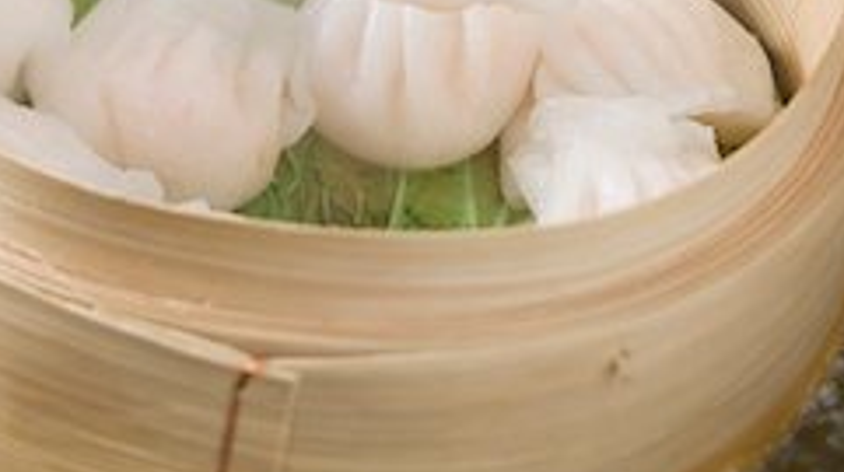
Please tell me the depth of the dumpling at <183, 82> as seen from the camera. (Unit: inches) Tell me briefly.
Its depth is about 24.8in.
